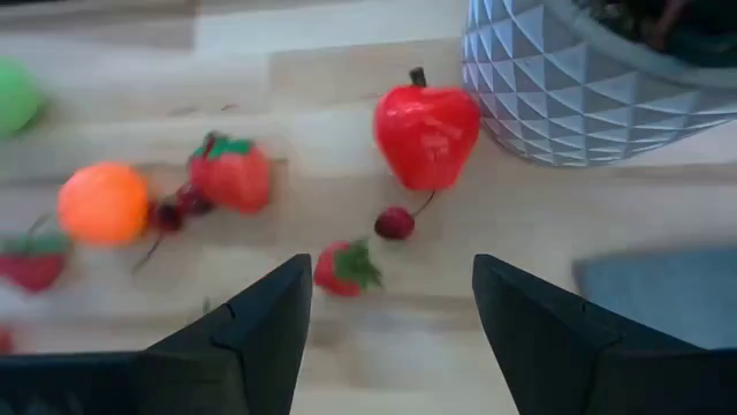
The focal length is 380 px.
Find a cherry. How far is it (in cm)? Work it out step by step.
Position in the image: (393, 223)
Endpoints: (375, 223), (415, 223)
Span in the image = 415 - 375 = 40 px
Real span ≈ 2.4 cm
Depth = focal length × real span / span in the image = 380 × 2.4 / 40 = 22.8 cm
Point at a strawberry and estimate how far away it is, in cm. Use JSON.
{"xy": [343, 268], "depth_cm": 21.1}
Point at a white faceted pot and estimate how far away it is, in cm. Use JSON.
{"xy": [587, 80], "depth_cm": 12.2}
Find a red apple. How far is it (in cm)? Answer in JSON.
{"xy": [426, 131], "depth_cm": 18.8}
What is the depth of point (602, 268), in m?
0.21
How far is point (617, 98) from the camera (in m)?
0.12
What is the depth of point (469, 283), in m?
0.23
